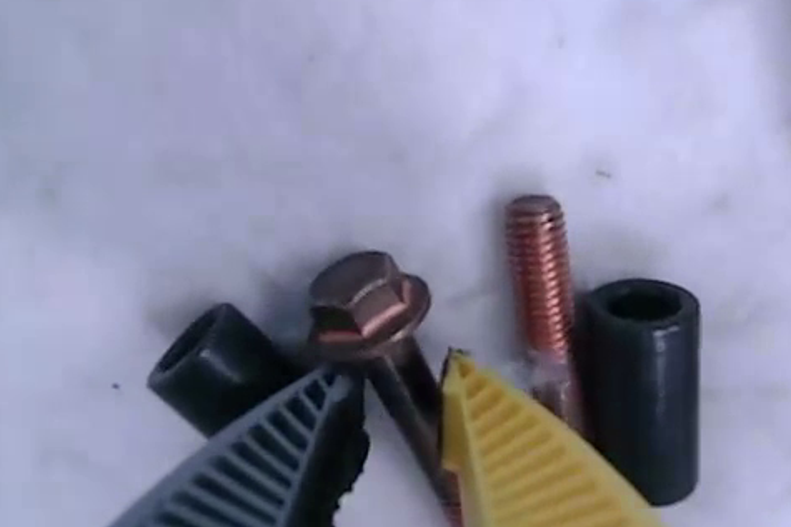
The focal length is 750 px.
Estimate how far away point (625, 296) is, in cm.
12.3
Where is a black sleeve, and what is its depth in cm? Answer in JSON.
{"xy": [213, 367], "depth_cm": 11.2}
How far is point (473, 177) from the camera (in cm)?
11.9
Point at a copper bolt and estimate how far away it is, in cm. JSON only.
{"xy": [370, 302], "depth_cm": 11.0}
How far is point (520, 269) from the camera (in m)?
0.118
